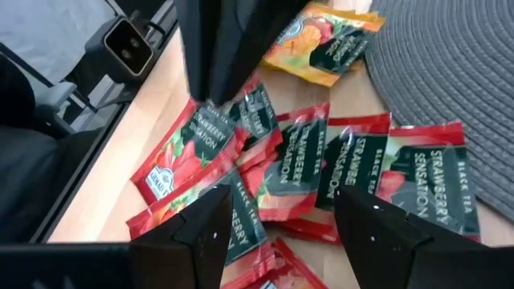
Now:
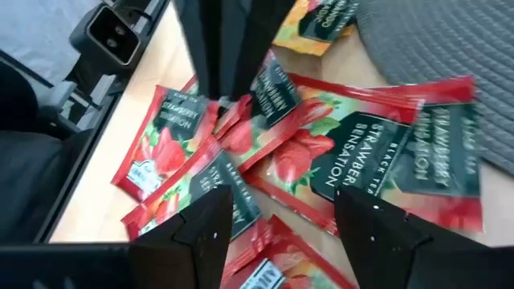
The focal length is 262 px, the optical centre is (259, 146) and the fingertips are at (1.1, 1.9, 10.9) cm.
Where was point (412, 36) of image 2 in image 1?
[416, 76]
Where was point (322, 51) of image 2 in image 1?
[331, 83]
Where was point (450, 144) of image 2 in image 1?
[445, 183]
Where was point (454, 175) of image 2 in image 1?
[452, 213]
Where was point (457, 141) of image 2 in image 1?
[452, 181]
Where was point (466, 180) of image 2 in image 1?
[464, 218]
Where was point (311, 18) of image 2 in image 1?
[323, 50]
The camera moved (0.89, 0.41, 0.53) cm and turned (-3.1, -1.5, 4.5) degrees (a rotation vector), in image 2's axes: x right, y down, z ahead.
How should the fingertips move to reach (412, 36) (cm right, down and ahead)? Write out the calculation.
Match in image 1: (416, 76)
Lens distortion: small
With the camera's turn undone = (416, 76) rotated by (3.1, 1.5, -4.5) degrees = (422, 46)
Parallax in x = 422 - 412 = 10 px
Pixels from centre = 422 - 259 = 163 px
Depth = (focal length · move right - pixels from centre · move ahead) / parallax = (262 · 0.89 - 163 · 0.53) / 10 = (233.18 - 86.39) / 10 = 146.79 / 10 = 14.7 cm
Right of the camera = (x - centre x) · depth / focal length = (412 - 259) · 14.7 / 262 = 8.6 cm
Down from the camera = (y - centre y) · depth / focal length = (36 - 146) · 14.7 / 262 = -6.2 cm
Offset = (right, down, depth) - fingertips = (8.6, -6.2, 14.7) - (1.1, 1.9, 10.9) = (7.5, -8.1, 3.8) cm
Between the fingers? no
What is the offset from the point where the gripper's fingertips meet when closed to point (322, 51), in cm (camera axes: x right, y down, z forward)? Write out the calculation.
Match in image 1: (331, 83)
Lens distortion: small
With the camera's turn undone = (331, 83) rotated by (3.1, 1.5, -4.5) degrees = (334, 61)
Parallax in x = 334 - 322 = 12 px
Pixels from centre = 334 - 259 = 75 px
Depth = (focal length · move right - pixels from centre · move ahead) / parallax = (262 · 0.89 - 75 · 0.53) / 12 = (233.18 - 39.75) / 12 = 193.43 / 12 = 16.1 cm
Right of the camera = (x - centre x) · depth / focal length = (322 - 259) · 16.1 / 262 = 3.9 cm
Down from the camera = (y - centre y) · depth / focal length = (51 - 146) · 16.1 / 262 = -5.8 cm
Offset = (right, down, depth) - fingertips = (3.9, -5.8, 16.1) - (1.1, 1.9, 10.9) = (2.8, -7.7, 5.2) cm
Between the fingers? no
